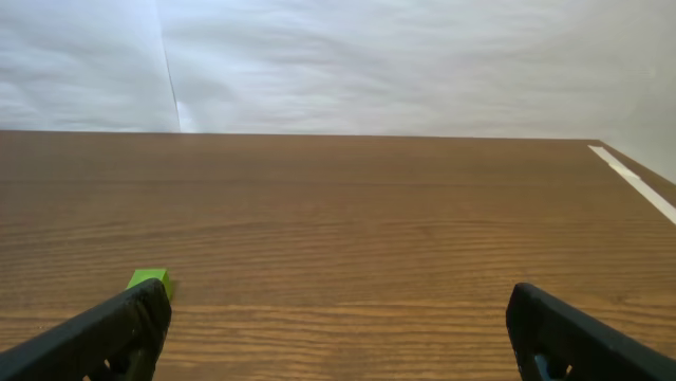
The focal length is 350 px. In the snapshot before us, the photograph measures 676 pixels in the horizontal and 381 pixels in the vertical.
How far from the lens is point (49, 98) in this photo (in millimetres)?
581

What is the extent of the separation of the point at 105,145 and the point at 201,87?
18.3 centimetres

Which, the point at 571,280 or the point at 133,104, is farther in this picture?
the point at 133,104

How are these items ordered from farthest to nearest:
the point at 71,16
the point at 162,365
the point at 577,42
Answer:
the point at 577,42, the point at 71,16, the point at 162,365

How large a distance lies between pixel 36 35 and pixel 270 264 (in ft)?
1.760

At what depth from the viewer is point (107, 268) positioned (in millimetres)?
336

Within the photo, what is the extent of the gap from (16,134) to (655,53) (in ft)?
3.525

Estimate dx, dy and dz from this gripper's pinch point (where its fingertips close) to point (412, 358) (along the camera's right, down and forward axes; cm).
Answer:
(5.9, 9.7, 16.8)

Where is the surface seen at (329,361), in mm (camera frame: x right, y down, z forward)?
(-6, 127, 263)

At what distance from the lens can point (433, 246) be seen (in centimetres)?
38.1

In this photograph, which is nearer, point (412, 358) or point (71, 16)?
point (412, 358)

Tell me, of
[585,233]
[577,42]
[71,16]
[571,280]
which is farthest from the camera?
[577,42]

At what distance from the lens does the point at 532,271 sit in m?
0.352

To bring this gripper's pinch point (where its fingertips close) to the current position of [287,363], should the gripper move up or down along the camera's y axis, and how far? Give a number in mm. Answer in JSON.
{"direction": "down", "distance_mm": 97}

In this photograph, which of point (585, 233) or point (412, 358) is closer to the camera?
point (412, 358)

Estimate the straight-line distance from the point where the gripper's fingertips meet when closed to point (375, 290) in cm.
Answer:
23.6

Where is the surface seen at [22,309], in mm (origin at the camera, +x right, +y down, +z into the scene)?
(-268, 98, 294)

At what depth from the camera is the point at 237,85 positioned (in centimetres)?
58.0

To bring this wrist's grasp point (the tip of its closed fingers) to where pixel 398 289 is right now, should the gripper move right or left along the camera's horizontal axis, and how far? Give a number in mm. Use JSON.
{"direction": "right", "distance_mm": 58}

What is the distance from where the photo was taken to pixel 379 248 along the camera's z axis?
0.374 meters

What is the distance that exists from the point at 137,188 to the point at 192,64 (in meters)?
0.229

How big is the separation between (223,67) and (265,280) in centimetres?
39.1

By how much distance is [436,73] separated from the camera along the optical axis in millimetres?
576

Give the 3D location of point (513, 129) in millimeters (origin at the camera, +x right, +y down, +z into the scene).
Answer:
(327, -119, 634)

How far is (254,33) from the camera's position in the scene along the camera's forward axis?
1.764 ft

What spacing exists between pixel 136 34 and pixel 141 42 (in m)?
0.013

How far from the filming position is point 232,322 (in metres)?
0.289
